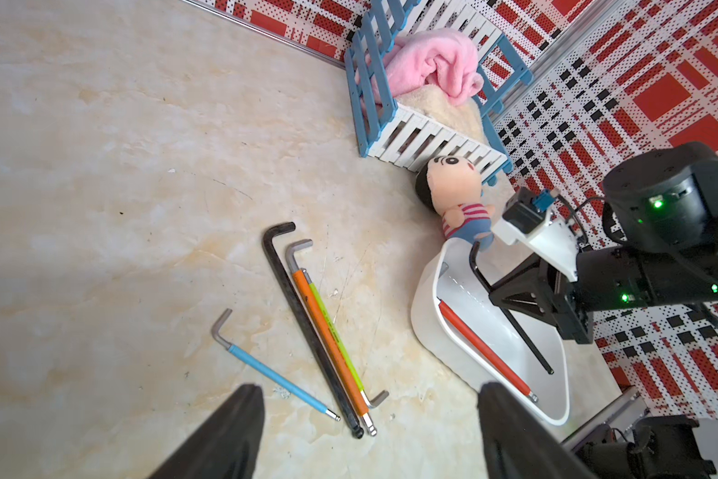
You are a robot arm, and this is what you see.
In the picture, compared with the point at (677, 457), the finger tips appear higher.
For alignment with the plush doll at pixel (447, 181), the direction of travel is right.
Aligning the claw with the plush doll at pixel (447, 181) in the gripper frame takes 5 in to the right and 3 in down.
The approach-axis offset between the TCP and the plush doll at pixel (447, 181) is 16 in.
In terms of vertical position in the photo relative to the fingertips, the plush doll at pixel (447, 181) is further up.
